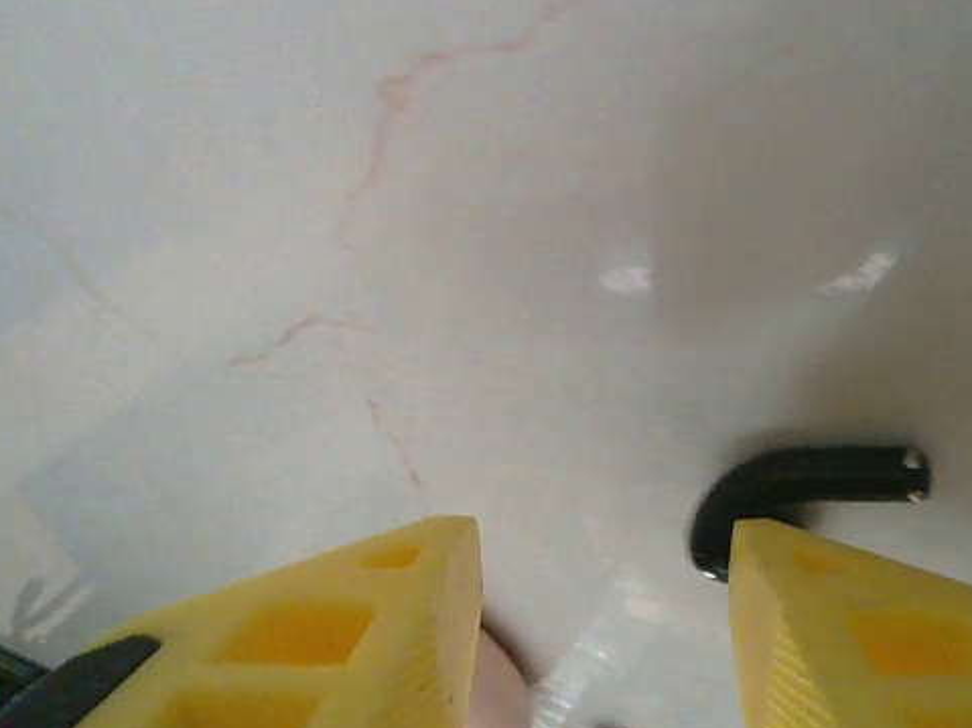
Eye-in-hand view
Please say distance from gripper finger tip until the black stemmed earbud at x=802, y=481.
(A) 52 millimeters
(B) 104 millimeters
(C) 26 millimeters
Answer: C
